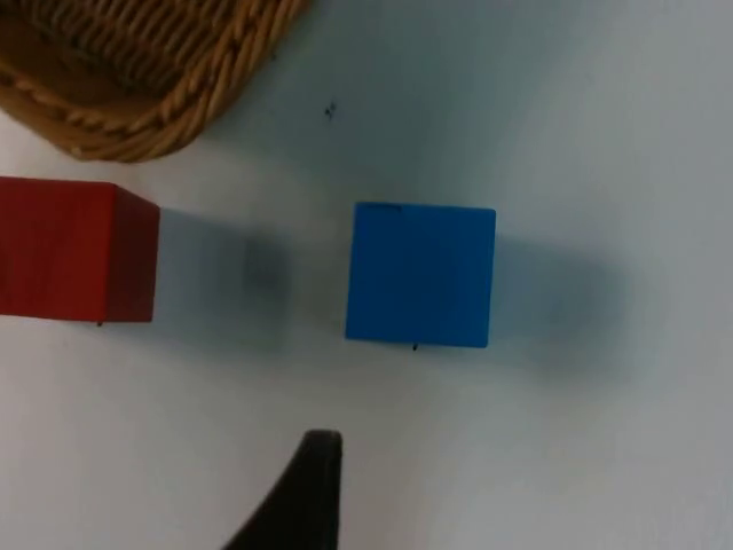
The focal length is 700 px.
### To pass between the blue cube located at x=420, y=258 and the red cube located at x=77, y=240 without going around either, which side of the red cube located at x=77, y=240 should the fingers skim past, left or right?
right

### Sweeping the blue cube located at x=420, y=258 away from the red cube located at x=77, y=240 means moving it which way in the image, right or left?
right

